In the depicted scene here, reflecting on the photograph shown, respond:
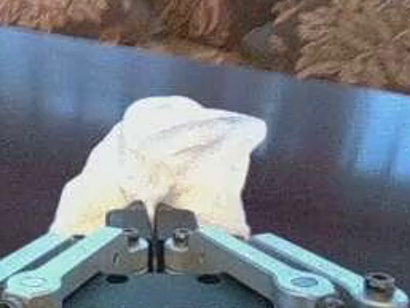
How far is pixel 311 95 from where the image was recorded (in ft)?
1.440

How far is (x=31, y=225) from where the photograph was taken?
289mm

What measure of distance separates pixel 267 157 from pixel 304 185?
2.8 centimetres

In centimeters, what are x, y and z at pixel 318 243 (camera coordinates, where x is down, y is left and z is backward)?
(4.1, -5.2, -31.5)

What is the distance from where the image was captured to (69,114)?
0.377 metres

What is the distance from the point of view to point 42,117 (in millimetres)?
370

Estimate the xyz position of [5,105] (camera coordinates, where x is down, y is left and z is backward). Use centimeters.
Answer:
(-2.9, 12.4, -37.5)

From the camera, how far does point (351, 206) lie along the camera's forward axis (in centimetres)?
34.2

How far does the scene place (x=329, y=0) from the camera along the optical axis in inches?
49.88

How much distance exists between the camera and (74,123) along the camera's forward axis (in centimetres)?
36.6

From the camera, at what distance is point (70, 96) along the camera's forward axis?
0.394 m

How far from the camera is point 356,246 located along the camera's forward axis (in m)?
0.317

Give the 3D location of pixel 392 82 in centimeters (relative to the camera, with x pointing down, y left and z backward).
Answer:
(-13.3, -33.5, -117.1)
